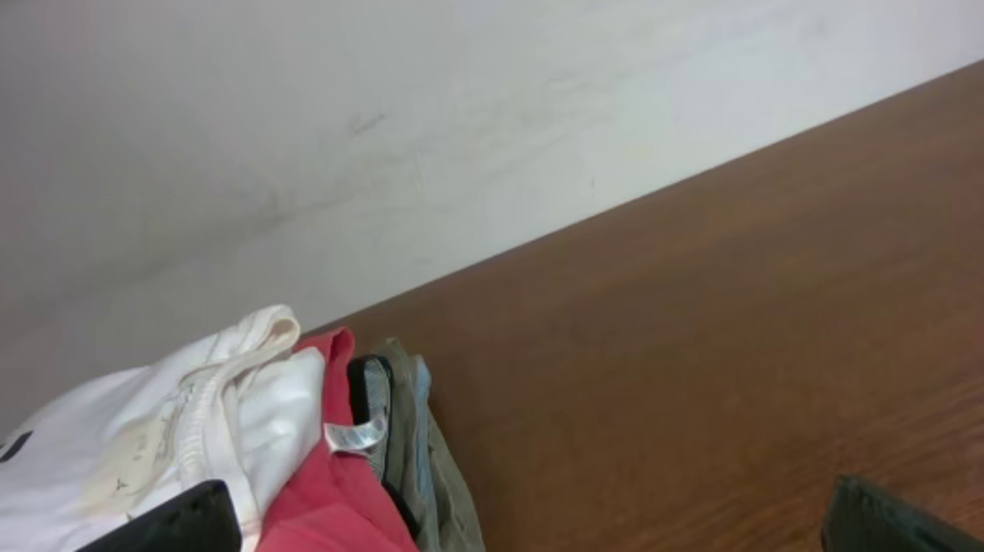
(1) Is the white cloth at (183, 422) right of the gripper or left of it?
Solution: left
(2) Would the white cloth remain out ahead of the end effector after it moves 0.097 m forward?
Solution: Yep.
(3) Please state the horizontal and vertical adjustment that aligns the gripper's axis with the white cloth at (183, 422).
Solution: 0.164 m to the left, 0.104 m down.
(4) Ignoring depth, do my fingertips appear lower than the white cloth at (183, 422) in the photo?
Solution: Yep.
